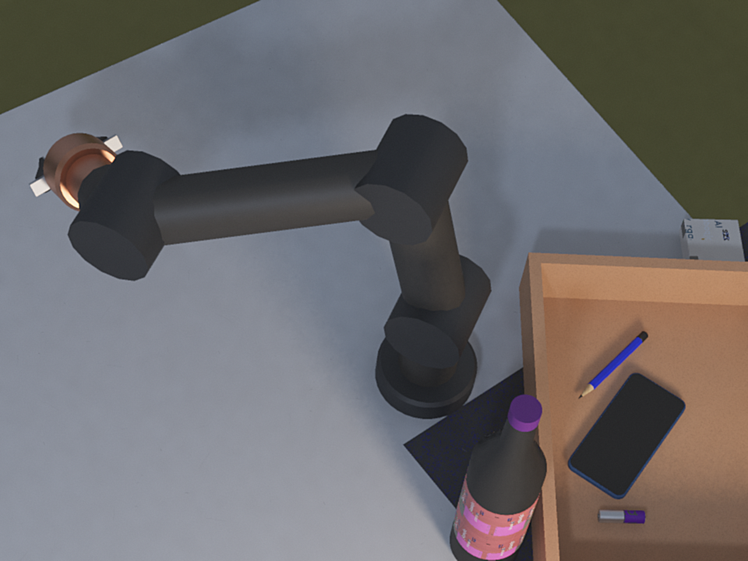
- estimated depth of the phone @ column 626, row 435: 1.87 m
- the battery @ column 621, row 516 camera distance: 1.81 m
- the bottle @ column 500, row 488-to-pencil @ column 615, row 363 depth gap: 0.30 m
- depth at pixel column 224, row 544: 1.78 m
- depth of pixel column 161, row 536: 1.78 m
- pixel column 361, row 237 distance to camera: 2.01 m
